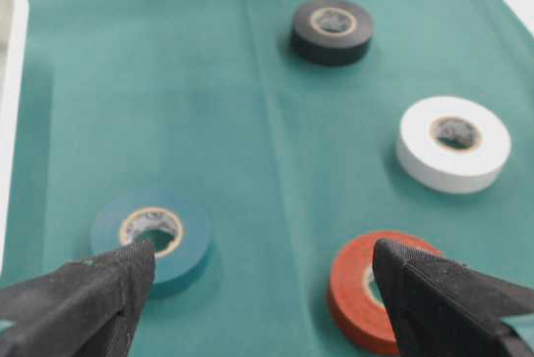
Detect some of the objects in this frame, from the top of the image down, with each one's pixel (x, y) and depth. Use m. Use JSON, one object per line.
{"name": "black tape roll", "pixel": [326, 32], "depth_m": 0.506}
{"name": "white tape roll", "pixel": [454, 145], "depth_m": 0.460}
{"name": "blue tape roll", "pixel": [126, 218], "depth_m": 0.382}
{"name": "red tape roll", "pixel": [362, 317], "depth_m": 0.348}

